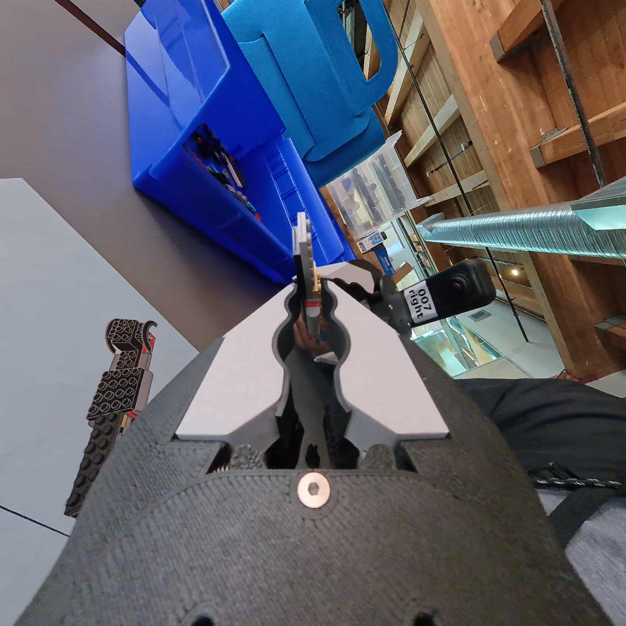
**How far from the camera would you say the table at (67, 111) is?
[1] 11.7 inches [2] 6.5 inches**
2

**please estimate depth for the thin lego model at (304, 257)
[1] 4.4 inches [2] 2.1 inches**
1

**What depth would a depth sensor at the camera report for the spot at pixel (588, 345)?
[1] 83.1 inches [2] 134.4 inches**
2

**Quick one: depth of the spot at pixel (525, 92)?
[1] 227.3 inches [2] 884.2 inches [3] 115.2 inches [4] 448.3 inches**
3

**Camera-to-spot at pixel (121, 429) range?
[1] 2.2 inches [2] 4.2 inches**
2

